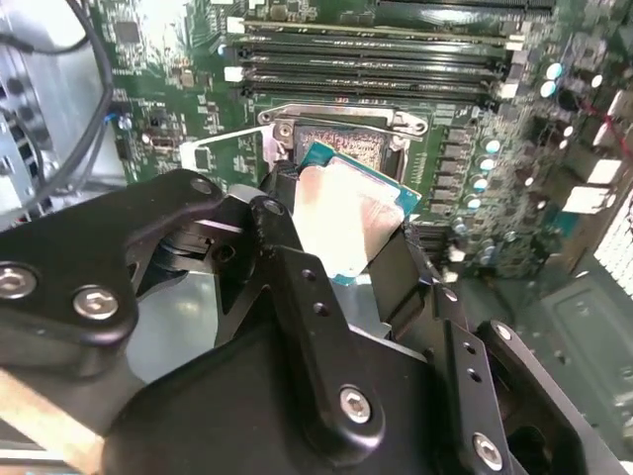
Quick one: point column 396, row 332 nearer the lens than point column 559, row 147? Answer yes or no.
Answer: yes
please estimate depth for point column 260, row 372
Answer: around 2.6 inches
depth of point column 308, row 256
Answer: around 3.7 inches
